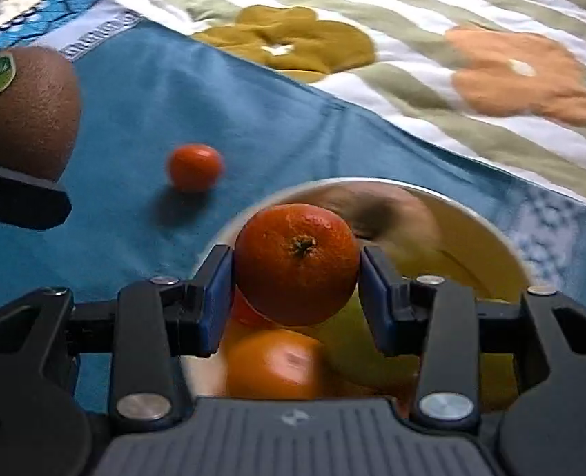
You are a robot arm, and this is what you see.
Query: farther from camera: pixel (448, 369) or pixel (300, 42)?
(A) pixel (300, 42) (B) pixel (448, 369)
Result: (A)
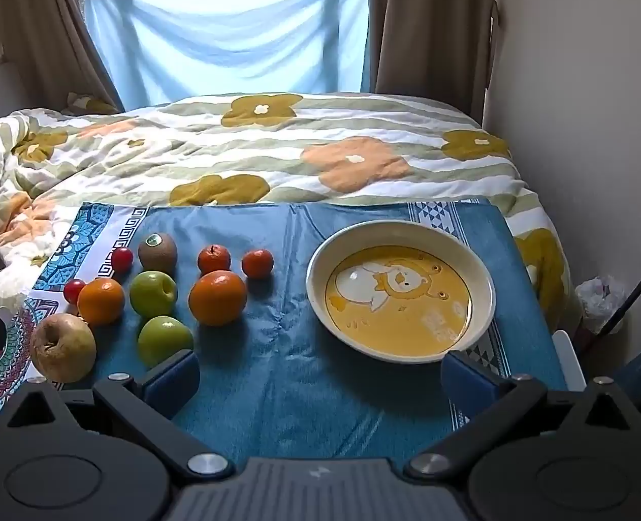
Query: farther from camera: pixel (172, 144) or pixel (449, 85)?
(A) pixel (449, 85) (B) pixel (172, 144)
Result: (A)
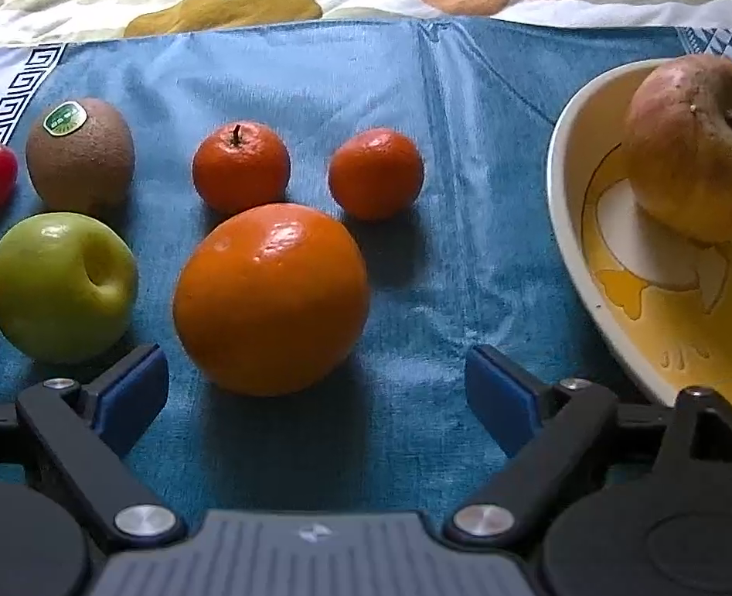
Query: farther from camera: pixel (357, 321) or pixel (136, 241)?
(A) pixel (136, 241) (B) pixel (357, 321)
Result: (A)
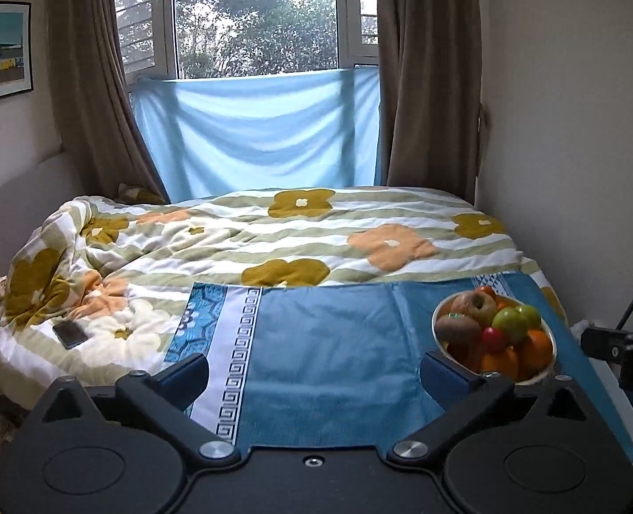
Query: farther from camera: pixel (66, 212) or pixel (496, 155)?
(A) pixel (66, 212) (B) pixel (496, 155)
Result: (B)
